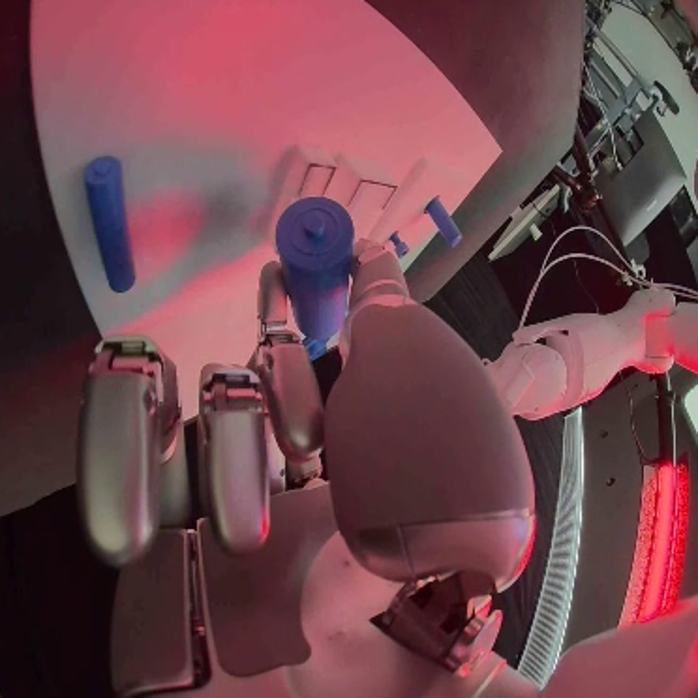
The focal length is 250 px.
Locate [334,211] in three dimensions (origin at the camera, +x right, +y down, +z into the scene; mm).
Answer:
(-5, -47, 102)

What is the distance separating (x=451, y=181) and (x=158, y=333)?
0.282 metres

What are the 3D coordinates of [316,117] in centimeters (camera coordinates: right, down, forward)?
(-1.4, -8.9, 10.0)

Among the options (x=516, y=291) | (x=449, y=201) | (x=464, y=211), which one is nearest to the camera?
(x=449, y=201)

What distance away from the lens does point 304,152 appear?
0.107 meters

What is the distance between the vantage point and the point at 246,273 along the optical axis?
0.161 meters

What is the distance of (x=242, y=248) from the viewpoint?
0.460 feet

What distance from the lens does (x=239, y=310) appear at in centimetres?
18.9

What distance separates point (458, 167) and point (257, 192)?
0.205 meters

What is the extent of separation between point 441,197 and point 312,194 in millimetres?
177

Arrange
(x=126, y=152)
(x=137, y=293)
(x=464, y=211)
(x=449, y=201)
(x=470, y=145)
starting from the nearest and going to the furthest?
(x=126, y=152), (x=137, y=293), (x=470, y=145), (x=449, y=201), (x=464, y=211)

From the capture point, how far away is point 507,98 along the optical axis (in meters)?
0.165

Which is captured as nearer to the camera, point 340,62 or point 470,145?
point 340,62

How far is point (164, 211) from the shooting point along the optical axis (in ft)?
0.284

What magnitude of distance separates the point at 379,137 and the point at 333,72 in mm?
55

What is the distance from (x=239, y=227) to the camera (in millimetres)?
125

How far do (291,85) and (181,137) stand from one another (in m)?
0.048

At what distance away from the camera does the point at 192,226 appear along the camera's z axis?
104 millimetres

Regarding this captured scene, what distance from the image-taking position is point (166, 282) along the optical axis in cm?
11.7

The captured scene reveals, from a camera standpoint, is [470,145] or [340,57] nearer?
[340,57]

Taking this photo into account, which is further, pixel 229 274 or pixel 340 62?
pixel 229 274

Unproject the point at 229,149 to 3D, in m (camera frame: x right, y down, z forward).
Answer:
(-0.050, -0.069, 0.087)

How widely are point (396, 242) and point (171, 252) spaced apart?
0.195 meters
